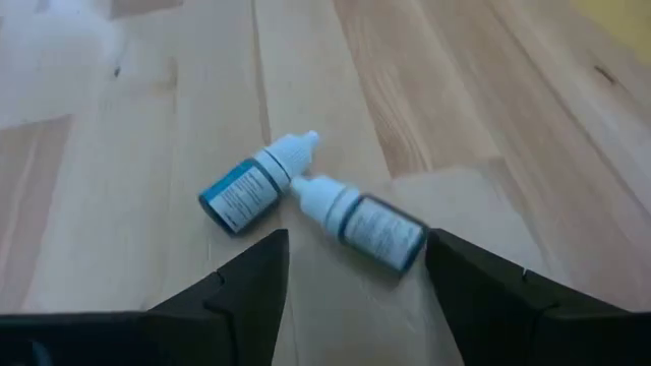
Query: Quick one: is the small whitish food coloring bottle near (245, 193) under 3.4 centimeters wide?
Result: Yes
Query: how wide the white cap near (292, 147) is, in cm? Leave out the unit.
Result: 1.4
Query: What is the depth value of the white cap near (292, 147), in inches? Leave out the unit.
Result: 4.8
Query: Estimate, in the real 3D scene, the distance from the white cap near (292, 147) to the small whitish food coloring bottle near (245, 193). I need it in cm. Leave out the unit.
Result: 2.4
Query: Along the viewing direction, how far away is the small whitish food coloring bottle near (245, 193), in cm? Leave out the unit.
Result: 11.0
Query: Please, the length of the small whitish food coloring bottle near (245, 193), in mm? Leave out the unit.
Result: 48
